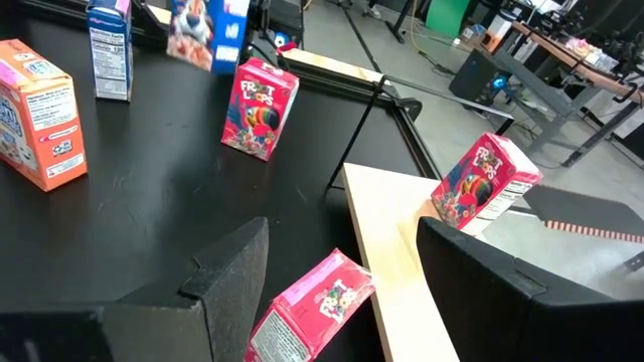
| closer: the surface at (553, 320) or the surface at (152, 62) | The surface at (553, 320) |
| closer: the surface at (329, 209) or the surface at (487, 270) | The surface at (487, 270) |
| closer: the surface at (338, 244) or the surface at (53, 247) | The surface at (53, 247) |
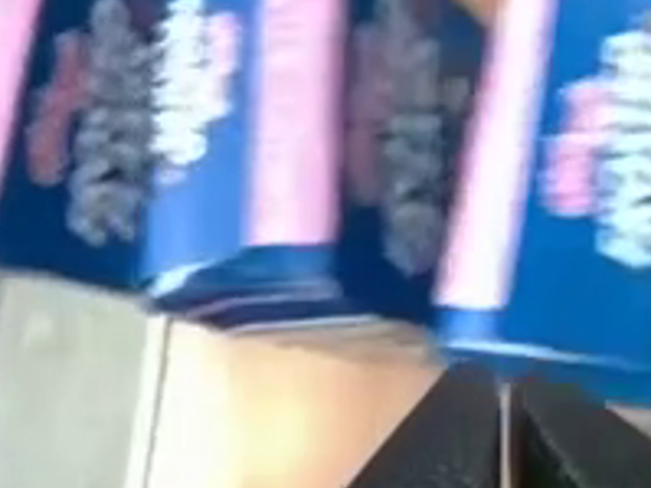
| closer: the surface at (574, 50) or the surface at (14, 476) | The surface at (574, 50) |
| closer: the surface at (256, 47) or the surface at (623, 162) | The surface at (623, 162) |
| closer: the surface at (171, 257) or the surface at (289, 414) | The surface at (171, 257) |
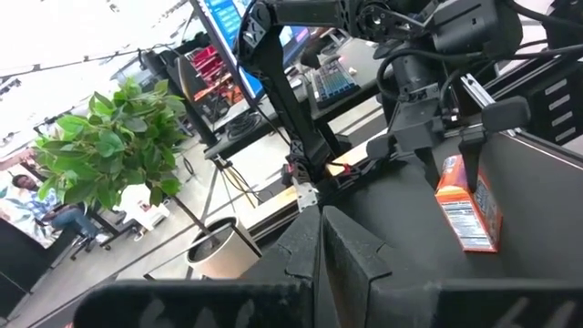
| closer: the surface at (116, 252) or the surface at (240, 128) | The surface at (240, 128) |
| closer: the surface at (427, 248) or the surface at (162, 59) | The surface at (427, 248) |
| closer: the surface at (295, 20) or the surface at (15, 281) | The surface at (295, 20) |
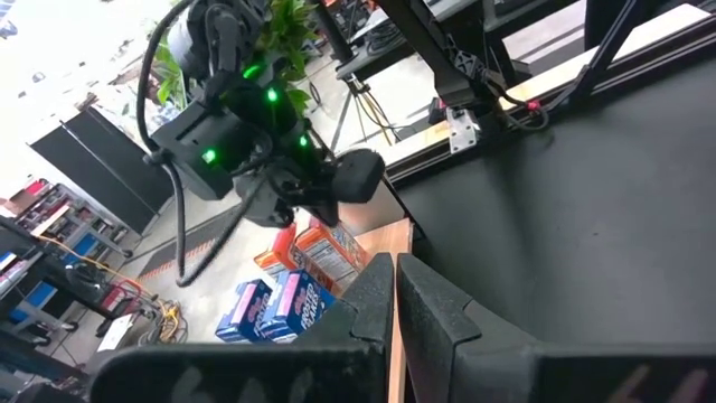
| closer: the surface at (370, 91) or the surface at (235, 261) | The surface at (370, 91) |
| closer: the surface at (140, 188) or the surface at (523, 284) | The surface at (523, 284) |
| closer: the surface at (45, 68) or the surface at (510, 284) | The surface at (510, 284) |
